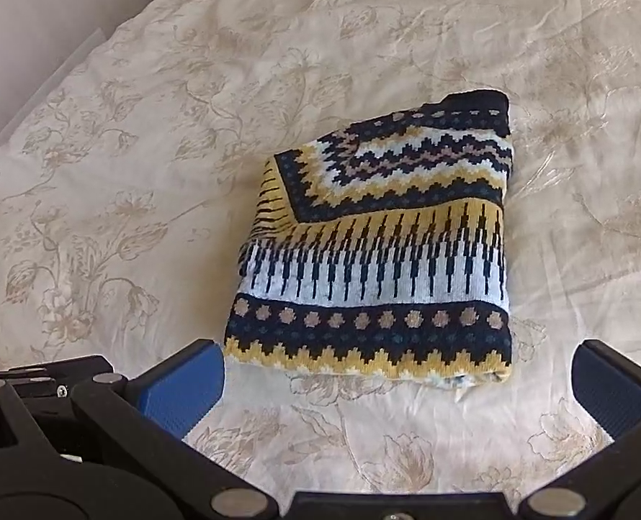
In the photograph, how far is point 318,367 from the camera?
13.64 inches

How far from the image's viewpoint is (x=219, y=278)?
473 millimetres

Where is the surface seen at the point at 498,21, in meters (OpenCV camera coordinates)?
(0.204, -0.281, 0.563)

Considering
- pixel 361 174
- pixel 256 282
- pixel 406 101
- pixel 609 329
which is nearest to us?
pixel 609 329

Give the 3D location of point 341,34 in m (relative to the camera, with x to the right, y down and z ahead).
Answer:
(0.021, -0.291, 0.652)

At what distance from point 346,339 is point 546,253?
0.157m

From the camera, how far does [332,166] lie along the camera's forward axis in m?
0.461

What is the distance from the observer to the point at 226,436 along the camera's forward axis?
40.2cm

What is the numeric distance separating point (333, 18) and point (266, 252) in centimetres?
42.3

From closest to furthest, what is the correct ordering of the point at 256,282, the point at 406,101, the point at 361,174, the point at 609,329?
the point at 609,329 < the point at 256,282 < the point at 361,174 < the point at 406,101

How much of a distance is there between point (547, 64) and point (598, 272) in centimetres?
26.6

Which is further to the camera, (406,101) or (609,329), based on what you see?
(406,101)

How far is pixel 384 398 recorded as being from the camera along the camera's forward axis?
36.2 centimetres

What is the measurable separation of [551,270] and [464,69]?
0.901 ft

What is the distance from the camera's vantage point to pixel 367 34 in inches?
24.86

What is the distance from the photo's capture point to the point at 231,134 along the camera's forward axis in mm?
605

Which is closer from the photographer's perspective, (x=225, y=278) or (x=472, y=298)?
(x=472, y=298)

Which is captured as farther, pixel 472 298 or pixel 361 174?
pixel 361 174

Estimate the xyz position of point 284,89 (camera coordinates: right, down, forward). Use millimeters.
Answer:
(-46, -202, 621)

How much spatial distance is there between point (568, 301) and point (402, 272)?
11.6 cm

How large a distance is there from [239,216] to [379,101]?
193 millimetres

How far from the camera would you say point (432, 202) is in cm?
38.4

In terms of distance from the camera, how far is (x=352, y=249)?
380 millimetres
